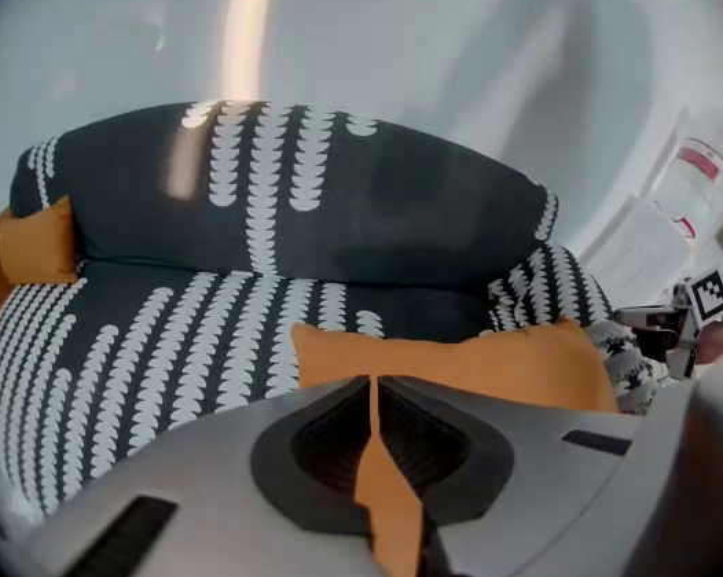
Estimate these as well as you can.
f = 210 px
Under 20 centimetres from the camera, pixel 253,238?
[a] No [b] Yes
a
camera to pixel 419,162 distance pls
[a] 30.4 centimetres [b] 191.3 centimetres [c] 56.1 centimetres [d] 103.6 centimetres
a
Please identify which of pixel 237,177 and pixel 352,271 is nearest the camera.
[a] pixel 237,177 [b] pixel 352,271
a
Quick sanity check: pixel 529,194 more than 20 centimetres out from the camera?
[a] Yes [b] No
a
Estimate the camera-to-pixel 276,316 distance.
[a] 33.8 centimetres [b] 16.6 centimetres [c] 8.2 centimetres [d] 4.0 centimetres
a
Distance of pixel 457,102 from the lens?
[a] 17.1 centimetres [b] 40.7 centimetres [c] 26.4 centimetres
c
